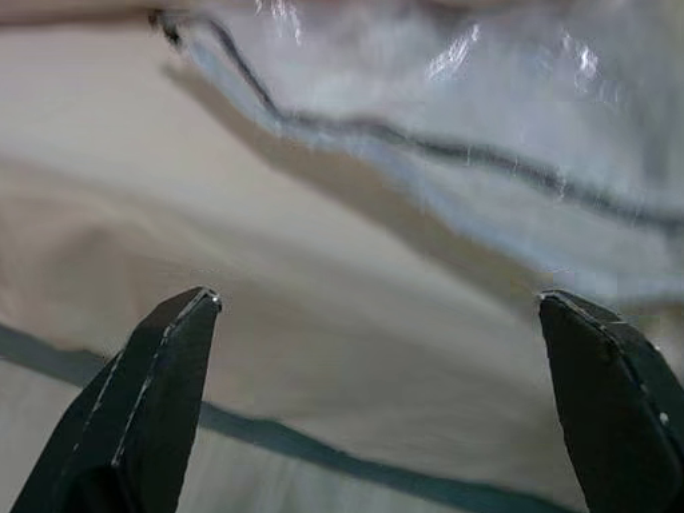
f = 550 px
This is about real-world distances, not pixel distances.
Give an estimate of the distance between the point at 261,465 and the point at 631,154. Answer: roughly 52.9 centimetres
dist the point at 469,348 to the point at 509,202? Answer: Around 9.9 centimetres, point to point.
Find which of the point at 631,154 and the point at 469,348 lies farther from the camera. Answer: I'd go with the point at 469,348.
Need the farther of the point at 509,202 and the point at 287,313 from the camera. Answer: It's the point at 287,313.
